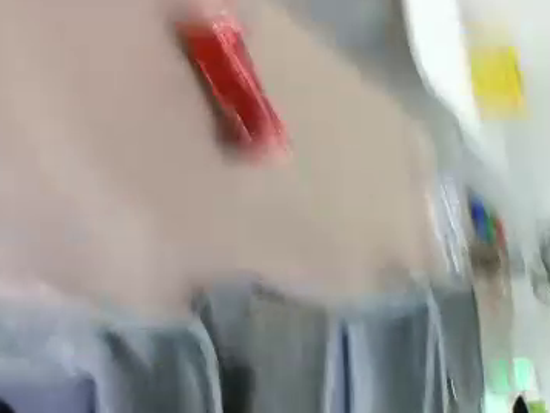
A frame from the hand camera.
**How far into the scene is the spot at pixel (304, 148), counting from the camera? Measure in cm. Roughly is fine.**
63cm

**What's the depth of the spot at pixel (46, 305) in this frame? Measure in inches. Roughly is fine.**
12in

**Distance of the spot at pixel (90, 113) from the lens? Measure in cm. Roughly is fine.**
36cm

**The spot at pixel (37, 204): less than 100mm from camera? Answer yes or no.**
No

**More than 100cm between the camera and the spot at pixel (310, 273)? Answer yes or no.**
No

